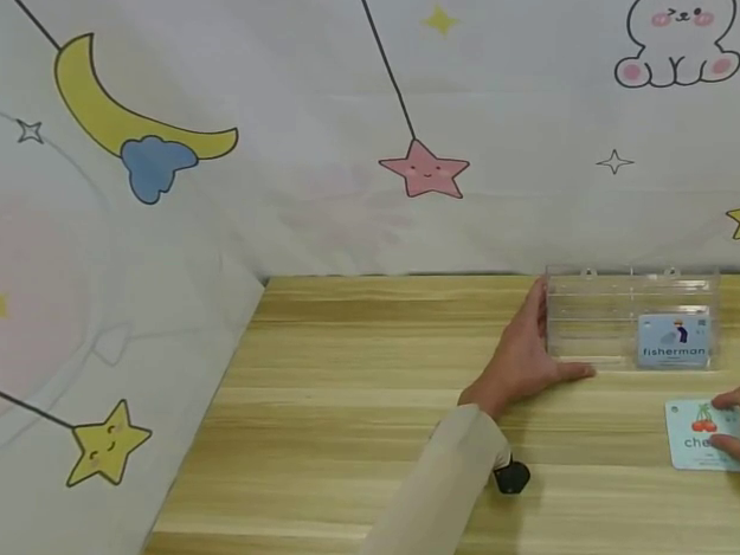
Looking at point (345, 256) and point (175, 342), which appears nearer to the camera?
point (175, 342)

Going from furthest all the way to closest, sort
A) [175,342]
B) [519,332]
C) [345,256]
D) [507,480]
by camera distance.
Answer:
[345,256] > [175,342] > [519,332] > [507,480]

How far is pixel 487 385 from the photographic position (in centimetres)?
61.3

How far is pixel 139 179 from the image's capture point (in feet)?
2.265

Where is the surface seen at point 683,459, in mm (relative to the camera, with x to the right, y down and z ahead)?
(322, 215, 570)

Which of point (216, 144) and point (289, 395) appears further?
point (289, 395)

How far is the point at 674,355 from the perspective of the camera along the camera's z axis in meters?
0.615

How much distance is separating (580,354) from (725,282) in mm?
232

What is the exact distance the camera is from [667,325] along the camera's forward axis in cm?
60.0

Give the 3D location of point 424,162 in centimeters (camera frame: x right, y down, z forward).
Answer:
(5.9, -14.4, 65.7)

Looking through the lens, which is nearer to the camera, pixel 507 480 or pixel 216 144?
pixel 507 480

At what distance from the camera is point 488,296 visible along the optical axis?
2.572 feet

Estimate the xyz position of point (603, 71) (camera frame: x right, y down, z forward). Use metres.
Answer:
(0.215, -0.216, 0.498)

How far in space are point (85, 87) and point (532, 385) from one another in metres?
0.551

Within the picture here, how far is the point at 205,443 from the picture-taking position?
0.757 meters

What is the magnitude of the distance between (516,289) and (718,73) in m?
0.411

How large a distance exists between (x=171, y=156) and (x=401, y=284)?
12.70 inches

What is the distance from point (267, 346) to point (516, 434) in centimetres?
34.8

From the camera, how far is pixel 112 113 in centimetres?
65.8

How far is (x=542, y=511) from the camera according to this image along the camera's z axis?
1.948 ft

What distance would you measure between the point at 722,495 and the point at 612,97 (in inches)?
18.08

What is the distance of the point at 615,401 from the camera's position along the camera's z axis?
0.628m

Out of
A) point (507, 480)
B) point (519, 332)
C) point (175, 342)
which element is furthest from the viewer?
point (175, 342)
